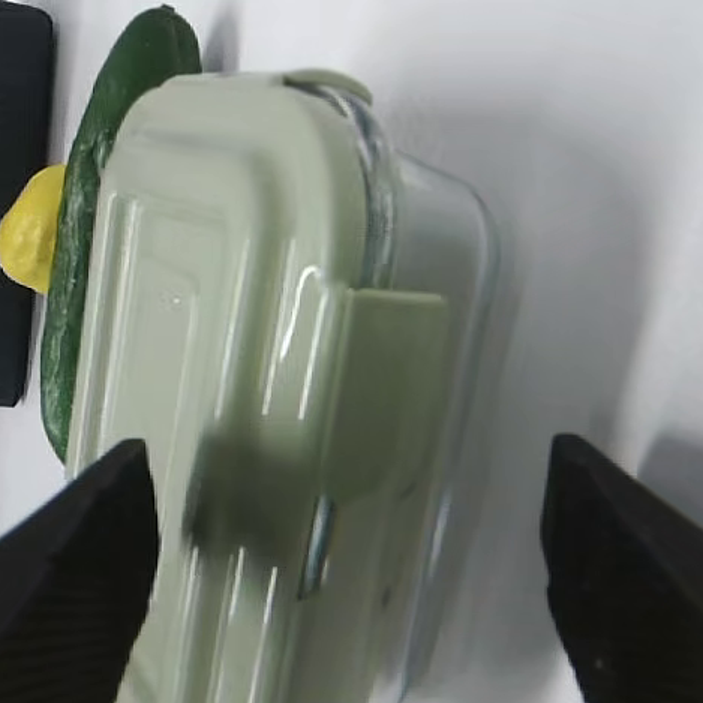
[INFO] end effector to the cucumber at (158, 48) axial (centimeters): 17
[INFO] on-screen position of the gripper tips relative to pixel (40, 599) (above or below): above
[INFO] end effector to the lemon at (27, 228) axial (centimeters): 21
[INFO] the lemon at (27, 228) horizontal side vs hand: left
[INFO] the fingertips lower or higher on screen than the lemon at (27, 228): lower
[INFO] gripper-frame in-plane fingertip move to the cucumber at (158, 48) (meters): 0.06 left, 0.06 up
